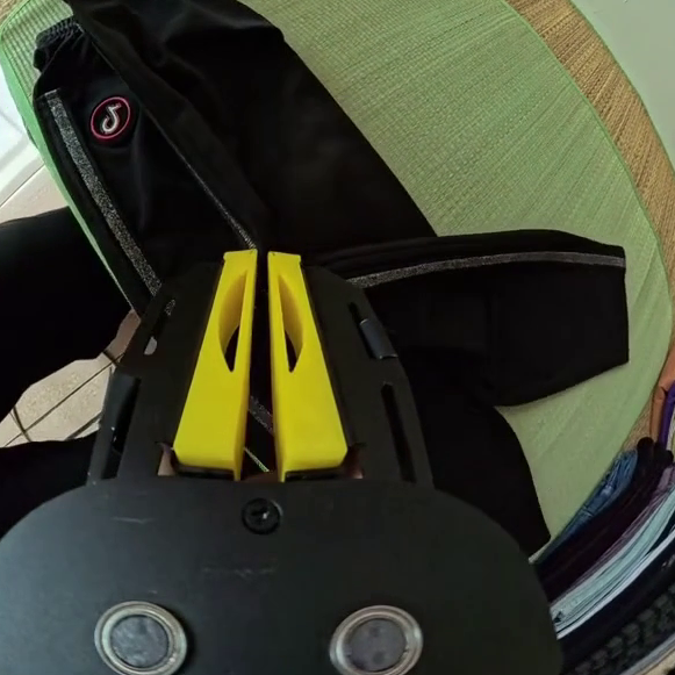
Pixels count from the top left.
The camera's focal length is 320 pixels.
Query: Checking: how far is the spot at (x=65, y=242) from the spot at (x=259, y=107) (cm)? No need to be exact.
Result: 20cm.
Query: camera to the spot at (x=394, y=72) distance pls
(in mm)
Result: 239mm.
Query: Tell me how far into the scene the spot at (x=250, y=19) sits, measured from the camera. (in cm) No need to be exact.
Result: 18cm.
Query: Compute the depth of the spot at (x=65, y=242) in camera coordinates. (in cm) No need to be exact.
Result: 20cm.
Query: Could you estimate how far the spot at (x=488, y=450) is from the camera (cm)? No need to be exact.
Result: 29cm.
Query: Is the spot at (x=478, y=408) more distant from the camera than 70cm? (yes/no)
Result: No.
